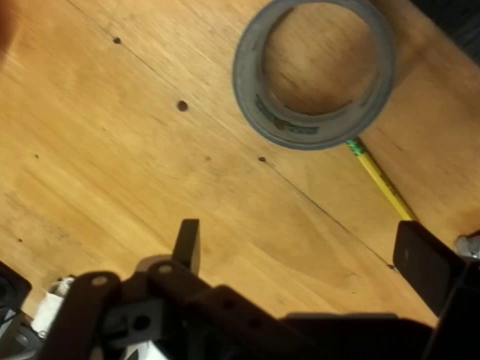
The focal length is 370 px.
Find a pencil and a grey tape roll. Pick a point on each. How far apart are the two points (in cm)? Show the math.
Pencil: pixel (366, 159), depth ≈ 26.4 cm
Grey tape roll: pixel (302, 131), depth ≈ 23.7 cm
Difference across the image ≈ 5.4 cm
Depth difference = 26.4 − 23.7 = 2.7 cm
Total distance = √(difference across the image² + depth difference²) = √(5.4² + 2.7²) = 6.0 cm
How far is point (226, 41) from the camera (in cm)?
25.8
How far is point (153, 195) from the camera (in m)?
0.35
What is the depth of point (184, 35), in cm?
26.5
